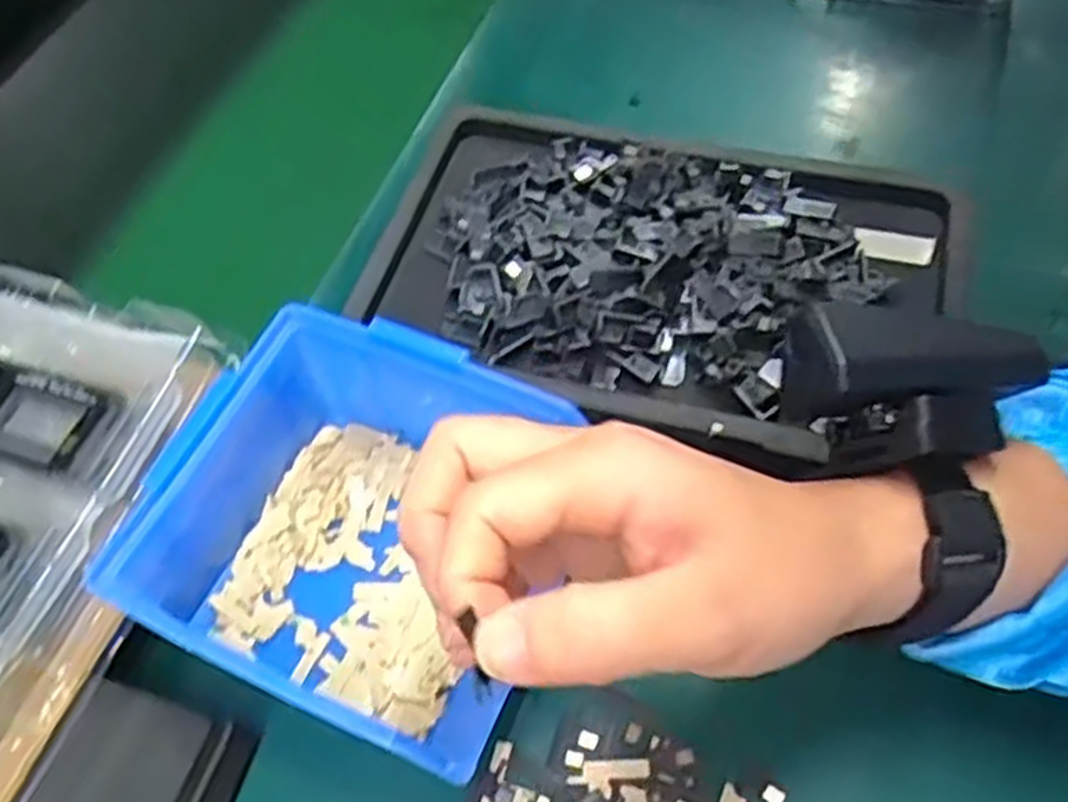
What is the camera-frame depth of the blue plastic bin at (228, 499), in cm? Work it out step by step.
Opposite edges: (128, 511), (507, 696)
Physical size across the line of sight ≈ 14.7 cm
Size in the image = √((507 - 128)² + (696 - 511)²) = 422 px
Focal length ≈ 940 px
Depth = focal length × physical size / size in the image = 940 × 14.7 / 422 = 32.7 cm
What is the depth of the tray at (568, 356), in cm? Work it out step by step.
Opposite edges: (433, 149), (940, 311)
Physical size across the line of sight ≈ 23.3 cm
Size in the image = √((940 - 433)² + (311 - 149)²) = 532 px
Depth = focal length × physical size / size in the image = 940 × 23.3 / 532 = 41.2 cm
